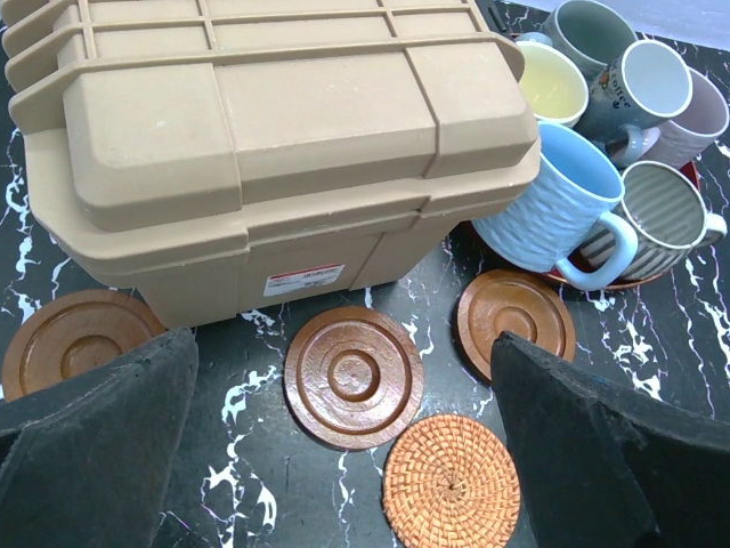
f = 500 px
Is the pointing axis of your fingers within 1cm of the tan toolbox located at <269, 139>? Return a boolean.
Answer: False
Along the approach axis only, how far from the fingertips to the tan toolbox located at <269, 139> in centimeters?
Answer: 9cm.
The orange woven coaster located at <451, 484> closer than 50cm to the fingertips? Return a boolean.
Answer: True
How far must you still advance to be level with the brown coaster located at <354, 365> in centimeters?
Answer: 11cm.
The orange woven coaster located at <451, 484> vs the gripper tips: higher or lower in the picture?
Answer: Lower.
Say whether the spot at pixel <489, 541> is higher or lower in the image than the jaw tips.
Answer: Lower.
